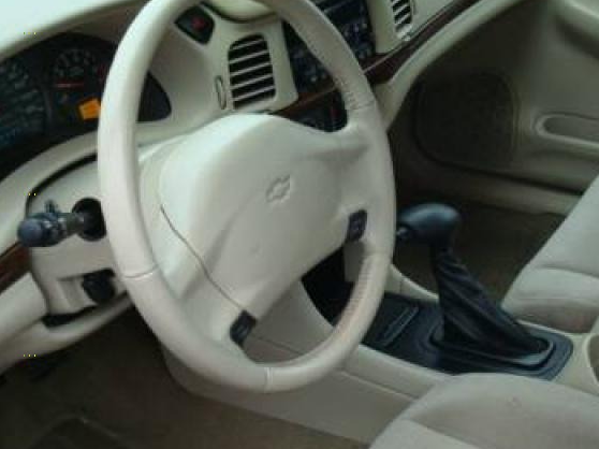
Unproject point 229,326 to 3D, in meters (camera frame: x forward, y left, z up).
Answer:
(1.25, 0.08, -0.12)

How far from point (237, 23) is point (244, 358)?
63cm

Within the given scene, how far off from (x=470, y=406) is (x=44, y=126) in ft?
2.23

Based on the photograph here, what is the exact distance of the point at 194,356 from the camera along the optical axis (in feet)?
3.79

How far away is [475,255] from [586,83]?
0.50 metres

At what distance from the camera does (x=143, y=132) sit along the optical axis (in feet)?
4.85

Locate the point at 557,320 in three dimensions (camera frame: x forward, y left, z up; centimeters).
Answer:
(170, -42, -16)

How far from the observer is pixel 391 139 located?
275cm

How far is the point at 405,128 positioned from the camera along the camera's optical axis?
2771 millimetres

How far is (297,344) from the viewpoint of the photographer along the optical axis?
1.80 meters

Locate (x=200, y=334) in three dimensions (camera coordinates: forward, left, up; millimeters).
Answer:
(1155, 108, -120)

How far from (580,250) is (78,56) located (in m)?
0.88

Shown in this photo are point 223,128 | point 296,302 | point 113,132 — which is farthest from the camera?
point 296,302

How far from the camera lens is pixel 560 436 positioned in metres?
1.26

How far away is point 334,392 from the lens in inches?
73.3

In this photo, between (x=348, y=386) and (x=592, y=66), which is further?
(x=592, y=66)

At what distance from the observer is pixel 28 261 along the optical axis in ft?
4.45

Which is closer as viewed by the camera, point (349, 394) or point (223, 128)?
point (223, 128)

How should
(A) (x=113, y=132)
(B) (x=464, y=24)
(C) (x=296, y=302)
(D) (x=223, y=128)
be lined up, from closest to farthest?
(A) (x=113, y=132), (D) (x=223, y=128), (C) (x=296, y=302), (B) (x=464, y=24)

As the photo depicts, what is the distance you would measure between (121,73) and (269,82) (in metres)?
0.61

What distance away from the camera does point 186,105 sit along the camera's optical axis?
1552mm

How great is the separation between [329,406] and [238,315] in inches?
26.9

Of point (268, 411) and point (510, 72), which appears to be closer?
point (268, 411)
